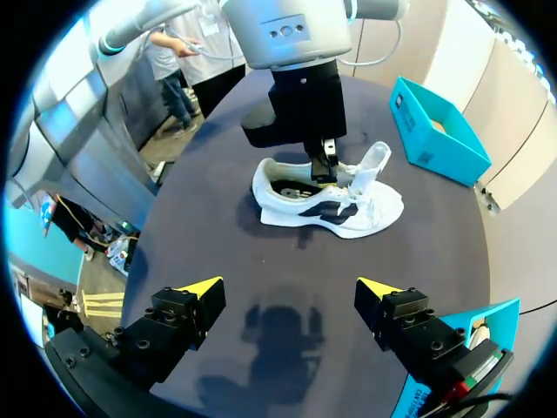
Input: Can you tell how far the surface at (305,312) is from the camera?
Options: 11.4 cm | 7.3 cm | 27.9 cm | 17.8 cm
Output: 27.9 cm
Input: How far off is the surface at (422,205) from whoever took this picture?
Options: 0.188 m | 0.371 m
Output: 0.371 m
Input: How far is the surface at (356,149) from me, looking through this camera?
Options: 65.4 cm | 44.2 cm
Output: 44.2 cm
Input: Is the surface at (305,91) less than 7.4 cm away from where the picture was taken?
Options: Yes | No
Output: No
